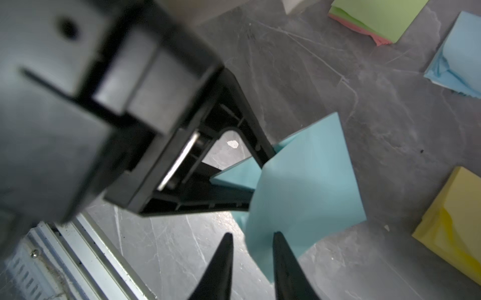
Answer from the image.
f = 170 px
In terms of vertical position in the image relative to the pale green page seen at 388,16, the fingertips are further down.
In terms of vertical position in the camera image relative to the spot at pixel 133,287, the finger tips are further up.
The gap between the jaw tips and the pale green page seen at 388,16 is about 24 cm.
